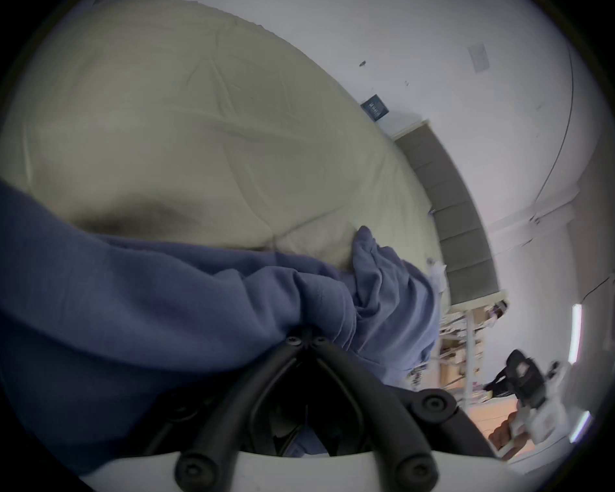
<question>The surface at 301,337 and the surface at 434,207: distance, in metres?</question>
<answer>1.083</answer>
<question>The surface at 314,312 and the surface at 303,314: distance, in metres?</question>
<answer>0.007</answer>
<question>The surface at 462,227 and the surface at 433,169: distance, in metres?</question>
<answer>0.405</answer>
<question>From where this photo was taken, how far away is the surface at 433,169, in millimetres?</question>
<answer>901</answer>
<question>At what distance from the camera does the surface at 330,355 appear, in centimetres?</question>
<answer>7.5</answer>
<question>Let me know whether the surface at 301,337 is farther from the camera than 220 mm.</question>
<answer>No</answer>
